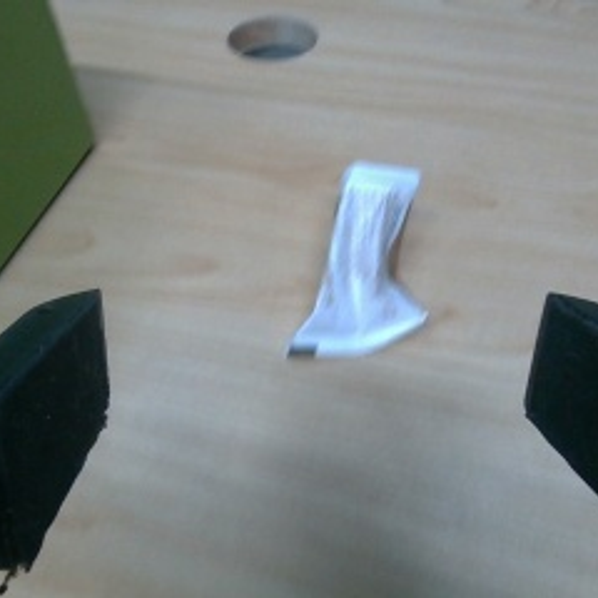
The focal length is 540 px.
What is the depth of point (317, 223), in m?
0.210
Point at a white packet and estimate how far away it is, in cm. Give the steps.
Pixel: (367, 315)
Opposite edges: (350, 356), (410, 171)
Span in pixels = sqrt((410 - 350)**2 + (356 - 171)**2) = 194 px
True span ~ 6.8 cm
Distance = focal length * true span / span in pixels = 540 * 6.8 / 194 = 18.9 cm
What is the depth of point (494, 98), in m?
0.255
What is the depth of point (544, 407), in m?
0.091
